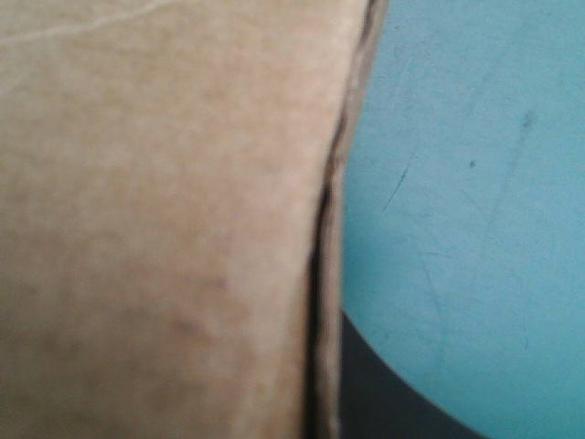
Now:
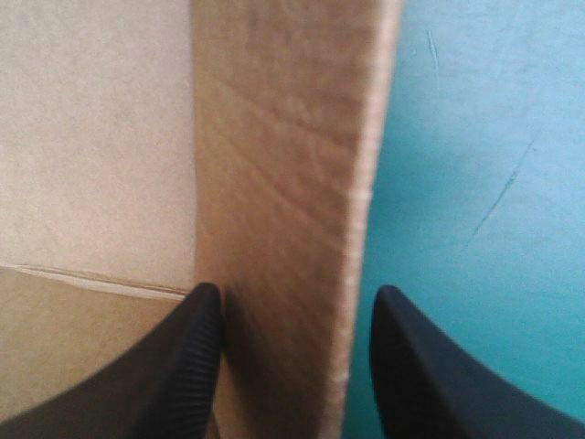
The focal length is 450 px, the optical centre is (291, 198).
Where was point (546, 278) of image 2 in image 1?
[429, 241]
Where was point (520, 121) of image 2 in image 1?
[406, 134]
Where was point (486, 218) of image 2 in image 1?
[389, 197]
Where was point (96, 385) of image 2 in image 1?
on the gripper
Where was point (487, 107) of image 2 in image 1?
[386, 125]
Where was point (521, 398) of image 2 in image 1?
on the gripper
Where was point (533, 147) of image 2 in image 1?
[414, 151]
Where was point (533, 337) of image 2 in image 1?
[425, 288]
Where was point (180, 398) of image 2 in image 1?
on the gripper
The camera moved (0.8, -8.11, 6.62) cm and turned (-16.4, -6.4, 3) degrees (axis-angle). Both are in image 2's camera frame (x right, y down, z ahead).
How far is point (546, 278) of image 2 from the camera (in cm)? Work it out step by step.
In image 1: (429, 241)
Lens distortion: small
With the camera's turn undone = (429, 241) rotated by (16.4, 6.4, -3) degrees = (488, 101)
Parallax in y = 101 - 278 = -177 px
Pixels from centre = 101 - 198 = -97 px
Depth = (focal length * move down - pixels from centre * move ahead) / parallax = (450 * (-8.11) - (-97) * 6.62) / (-177) = (-3649.5 - (-642.14)) / (-177) = -3007.36 / (-177) = 17.0 cm
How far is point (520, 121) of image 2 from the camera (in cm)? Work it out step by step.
In image 1: (406, 134)
Lens distortion: small
With the camera's turn undone = (406, 134) rotated by (16.4, 6.4, -3) degrees = (467, -21)
Parallax in y = -21 - 121 = -142 px
Pixels from centre = -21 - 198 = -219 px
Depth = (focal length * move down - pixels from centre * move ahead) / parallax = (450 * (-8.11) - (-219) * 6.62) / (-142) = (-3649.5 - (-1449.78)) / (-142) = -2199.72 / (-142) = 15.5 cm
